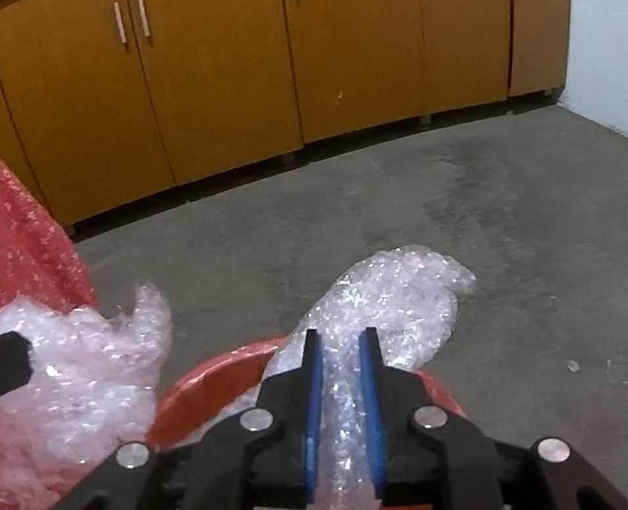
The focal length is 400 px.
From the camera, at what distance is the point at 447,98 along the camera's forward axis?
121.6cm

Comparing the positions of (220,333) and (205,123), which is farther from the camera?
(205,123)

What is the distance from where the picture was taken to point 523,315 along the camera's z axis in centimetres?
65.7

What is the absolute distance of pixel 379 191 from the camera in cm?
103.3

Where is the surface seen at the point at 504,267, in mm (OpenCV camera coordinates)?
(388, 26, 756)

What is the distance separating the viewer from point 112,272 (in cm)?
92.8

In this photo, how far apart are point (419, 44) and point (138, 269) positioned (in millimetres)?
1014

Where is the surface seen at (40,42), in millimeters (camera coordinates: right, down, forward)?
(-672, -501, 702)

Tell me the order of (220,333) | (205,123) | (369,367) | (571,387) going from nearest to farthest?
(369,367) < (571,387) < (220,333) < (205,123)

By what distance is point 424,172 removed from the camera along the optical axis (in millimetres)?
1080

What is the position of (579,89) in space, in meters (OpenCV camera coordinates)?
(1.087, -0.679, 1.287)

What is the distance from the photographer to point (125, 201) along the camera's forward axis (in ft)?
3.422

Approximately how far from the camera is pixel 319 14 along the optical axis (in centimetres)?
92.6

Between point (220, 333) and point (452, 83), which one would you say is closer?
point (220, 333)

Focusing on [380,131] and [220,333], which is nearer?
[220,333]

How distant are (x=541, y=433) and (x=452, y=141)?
972 millimetres

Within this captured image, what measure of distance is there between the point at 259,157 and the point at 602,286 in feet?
3.084

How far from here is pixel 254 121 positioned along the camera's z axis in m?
1.050

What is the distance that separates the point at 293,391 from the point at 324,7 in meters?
1.074

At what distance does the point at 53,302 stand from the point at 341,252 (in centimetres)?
58.8

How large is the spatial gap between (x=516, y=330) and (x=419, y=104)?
2.748 ft

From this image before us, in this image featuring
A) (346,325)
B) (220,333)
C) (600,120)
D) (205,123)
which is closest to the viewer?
(346,325)

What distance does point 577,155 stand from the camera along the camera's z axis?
42.09 inches
